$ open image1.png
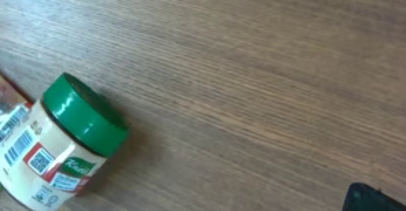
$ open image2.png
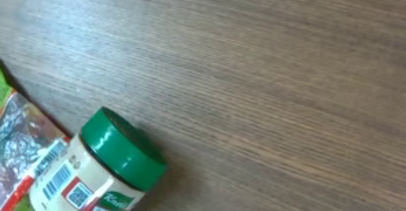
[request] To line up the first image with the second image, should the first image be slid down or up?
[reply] down
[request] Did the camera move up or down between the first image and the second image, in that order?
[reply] up
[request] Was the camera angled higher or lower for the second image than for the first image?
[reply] higher
